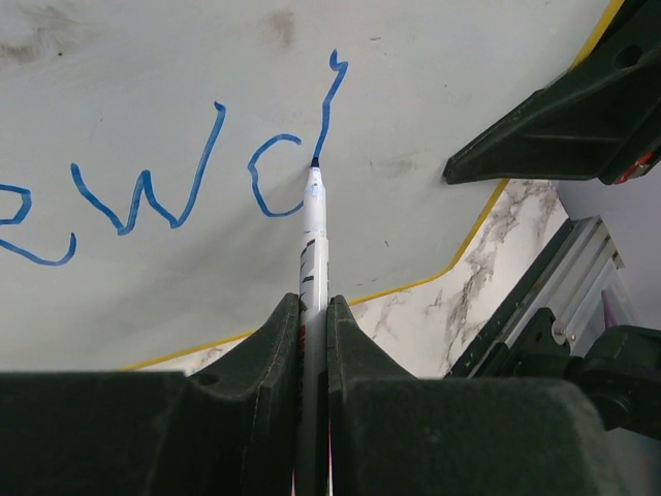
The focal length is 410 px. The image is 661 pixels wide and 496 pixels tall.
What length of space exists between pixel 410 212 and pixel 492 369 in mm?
285

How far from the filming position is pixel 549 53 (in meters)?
0.156

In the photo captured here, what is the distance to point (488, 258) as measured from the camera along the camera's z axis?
45.5cm

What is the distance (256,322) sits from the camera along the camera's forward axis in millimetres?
250

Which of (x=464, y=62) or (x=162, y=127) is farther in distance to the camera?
(x=464, y=62)

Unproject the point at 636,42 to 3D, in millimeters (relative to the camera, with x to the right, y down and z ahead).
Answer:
(115, -80, 152)

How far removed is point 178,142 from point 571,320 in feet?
1.791

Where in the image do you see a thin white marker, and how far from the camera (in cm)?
(314, 222), 14.3 cm

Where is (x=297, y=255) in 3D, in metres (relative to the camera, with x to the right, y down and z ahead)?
(-0.018, 0.001, 0.206)

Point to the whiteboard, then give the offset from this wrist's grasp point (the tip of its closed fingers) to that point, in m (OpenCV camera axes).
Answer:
(434, 72), offset (0.043, -0.083, -0.005)

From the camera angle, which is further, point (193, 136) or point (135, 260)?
point (135, 260)

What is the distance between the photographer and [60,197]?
5.03 inches

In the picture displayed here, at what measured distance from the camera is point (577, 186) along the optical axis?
58.3cm

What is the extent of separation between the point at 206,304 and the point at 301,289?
93mm

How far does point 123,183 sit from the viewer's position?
13.2 cm

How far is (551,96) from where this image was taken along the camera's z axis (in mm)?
168

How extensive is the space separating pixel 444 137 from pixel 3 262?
6.89 inches

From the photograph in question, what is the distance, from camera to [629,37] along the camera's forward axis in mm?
153
